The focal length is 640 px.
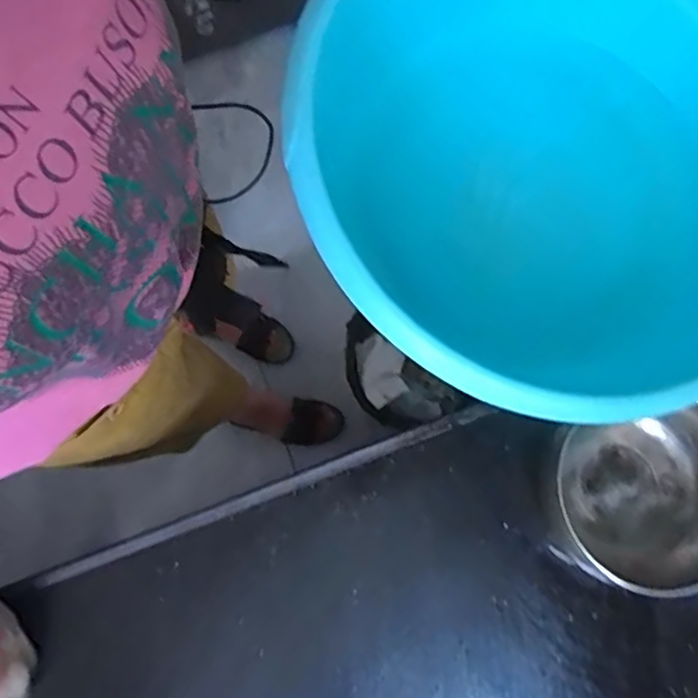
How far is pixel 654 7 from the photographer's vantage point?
38.9 cm

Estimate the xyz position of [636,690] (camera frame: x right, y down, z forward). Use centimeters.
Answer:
(24.7, 28.9, 55.3)

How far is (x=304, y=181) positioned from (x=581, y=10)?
25.0 cm

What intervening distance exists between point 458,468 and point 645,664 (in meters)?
0.226

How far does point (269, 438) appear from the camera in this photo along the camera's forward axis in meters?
1.358

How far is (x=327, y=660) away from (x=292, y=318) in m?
0.936

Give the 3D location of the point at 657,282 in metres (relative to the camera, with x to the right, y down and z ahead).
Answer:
(0.206, -0.044, 0.409)

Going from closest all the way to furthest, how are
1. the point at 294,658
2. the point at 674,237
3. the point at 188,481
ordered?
the point at 674,237
the point at 294,658
the point at 188,481

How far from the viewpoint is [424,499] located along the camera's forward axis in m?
0.582

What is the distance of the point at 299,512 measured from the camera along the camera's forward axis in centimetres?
58.8

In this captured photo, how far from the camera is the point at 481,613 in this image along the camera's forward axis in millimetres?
564

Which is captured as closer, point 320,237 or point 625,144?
point 320,237

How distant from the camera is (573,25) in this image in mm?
419

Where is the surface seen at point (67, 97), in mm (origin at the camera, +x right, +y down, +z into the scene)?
(-110, -100, 254)

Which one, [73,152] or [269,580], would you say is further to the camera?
[269,580]

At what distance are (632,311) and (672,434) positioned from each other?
21.6 cm

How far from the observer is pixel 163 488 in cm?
123.6

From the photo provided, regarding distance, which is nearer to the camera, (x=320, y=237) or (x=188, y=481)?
(x=320, y=237)

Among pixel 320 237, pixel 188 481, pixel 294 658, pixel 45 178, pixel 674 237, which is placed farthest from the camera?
pixel 188 481

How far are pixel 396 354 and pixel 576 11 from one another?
78.3 cm

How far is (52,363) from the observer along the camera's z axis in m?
0.295

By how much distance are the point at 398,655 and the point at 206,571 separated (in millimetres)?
180

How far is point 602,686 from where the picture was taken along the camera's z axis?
0.551m
